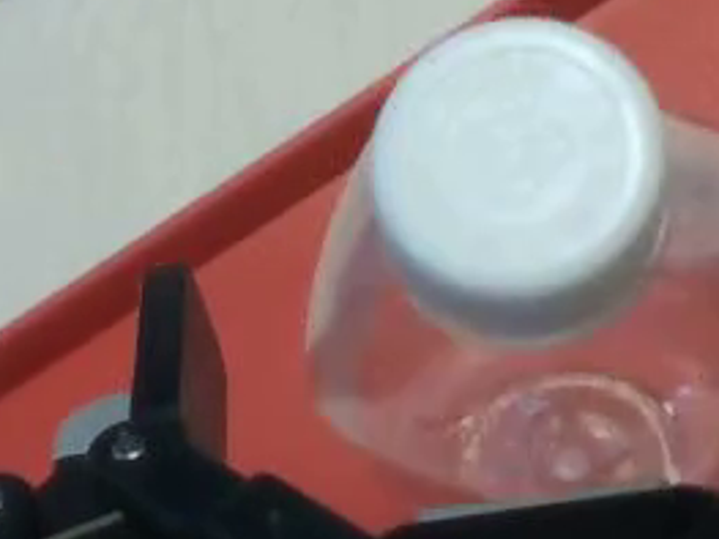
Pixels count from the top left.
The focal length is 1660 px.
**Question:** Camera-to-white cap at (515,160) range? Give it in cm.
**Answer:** 18.0

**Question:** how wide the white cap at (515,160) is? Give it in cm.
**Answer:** 3.2

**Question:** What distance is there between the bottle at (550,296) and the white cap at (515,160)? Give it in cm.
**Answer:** 1.5

